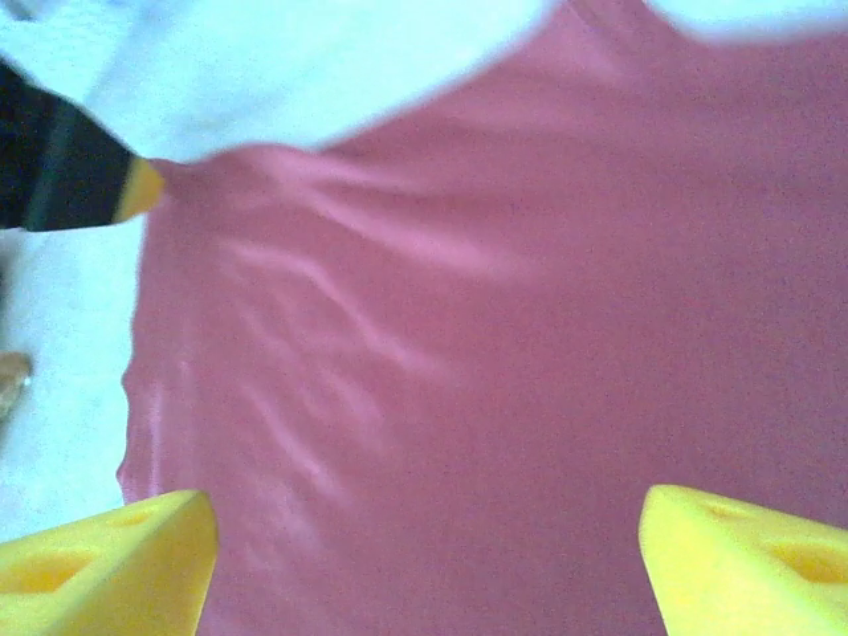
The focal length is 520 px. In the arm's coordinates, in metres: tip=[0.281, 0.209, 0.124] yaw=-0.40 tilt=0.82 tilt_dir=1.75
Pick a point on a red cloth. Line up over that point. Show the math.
Red cloth: at (433, 341)
Spot straight below the gripper: (584, 467)
Gap right in the image ≈ -0.061 m
Gap up in the image ≈ 0.052 m
Image right, in the arm's axes = (cos(yaw), sin(yaw)) = (cos(-0.40), sin(-0.40)) = (0.921, -0.389)
Image up, in the arm's axes = (-sin(yaw), cos(yaw)) = (0.389, 0.921)
Move = gap right × image right + gap up × image up = -0.061 × (0.921, -0.389) + 0.052 × (0.389, 0.921) = (-0.036, 0.072) m
Target = tip + move = (0.281, 0.209) + (-0.036, 0.072) = (0.245, 0.281) m
Distance to move = √((-0.036)² + 0.072²) = 0.080 m
Lined up before the move (within 0.02 m)? 0.080 ≥ 0.02, so no
